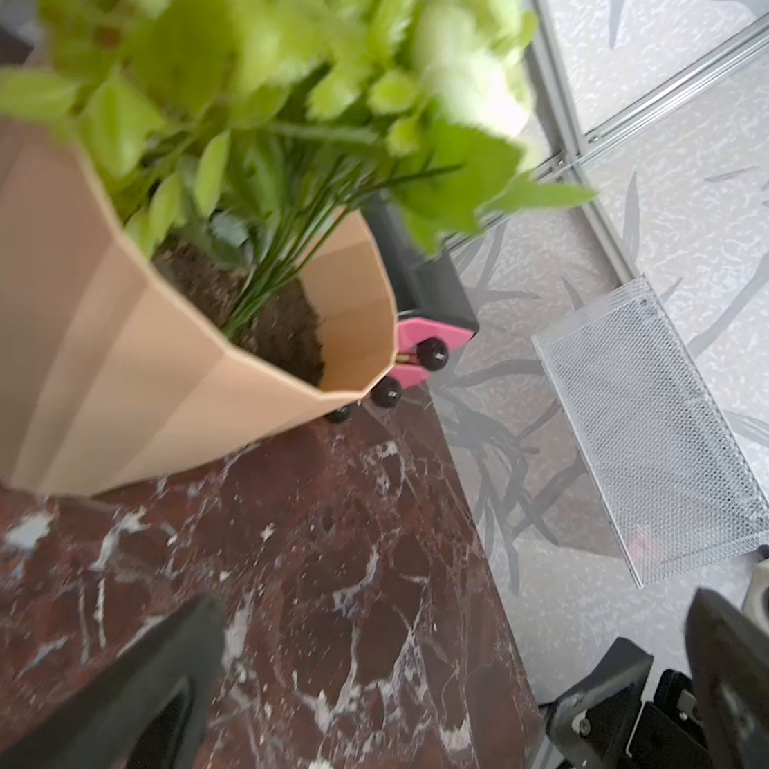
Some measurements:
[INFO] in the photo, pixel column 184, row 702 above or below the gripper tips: below
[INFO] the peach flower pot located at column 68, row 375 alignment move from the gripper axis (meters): 0.14 to the left, 0.00 up
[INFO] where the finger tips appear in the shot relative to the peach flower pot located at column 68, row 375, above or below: below
